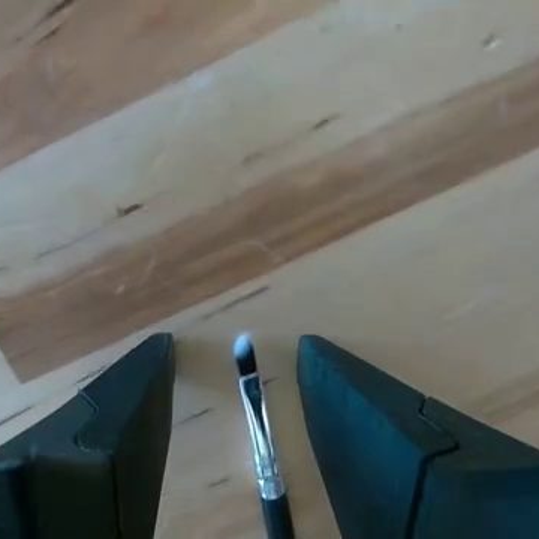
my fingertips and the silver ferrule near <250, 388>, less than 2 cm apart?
yes
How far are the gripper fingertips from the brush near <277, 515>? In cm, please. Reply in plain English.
The distance separating the brush near <277, 515> from the fingertips is 4.2 cm.
